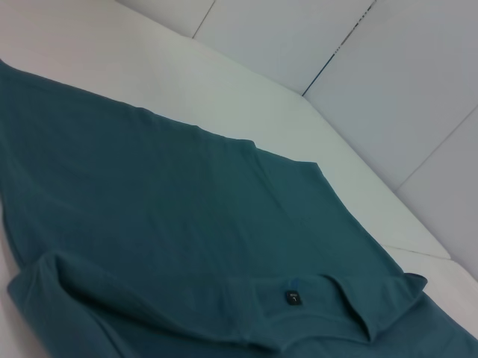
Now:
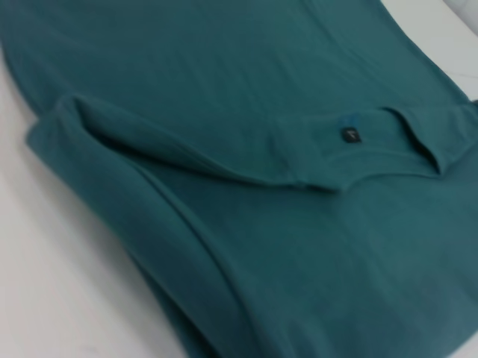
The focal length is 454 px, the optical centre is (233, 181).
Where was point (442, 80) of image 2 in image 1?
[378, 252]
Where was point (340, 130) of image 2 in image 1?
[284, 292]
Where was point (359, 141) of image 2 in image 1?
[300, 304]
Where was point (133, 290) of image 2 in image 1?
out of view
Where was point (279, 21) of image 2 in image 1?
[238, 192]
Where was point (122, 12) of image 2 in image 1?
[106, 180]
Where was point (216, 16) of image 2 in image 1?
[185, 186]
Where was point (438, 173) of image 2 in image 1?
[368, 340]
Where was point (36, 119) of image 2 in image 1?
[19, 272]
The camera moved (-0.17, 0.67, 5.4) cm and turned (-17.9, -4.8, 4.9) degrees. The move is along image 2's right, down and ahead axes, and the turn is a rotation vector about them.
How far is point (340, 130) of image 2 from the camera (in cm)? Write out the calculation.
Match in image 1: (284, 292)
Lens distortion: small
Corrected for the turn = (284, 292) rotated by (17.9, 4.8, -4.9) degrees = (325, 142)
Parallax in x = 325 − 340 = -15 px
Pixels from centre = 325 − 233 = 92 px
Depth = (focal length × move right − pixels from centre × move ahead) / parallax = (454 × (-0.17) − 92 × 5.4) / (-15) = (-77.18 − 496.8) / (-15) = -573.98 / (-15) = 38.3 cm
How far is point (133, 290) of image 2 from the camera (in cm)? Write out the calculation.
Match in image 1: out of view, so can't triangulate
Depth by eye ≈ 20.4 cm
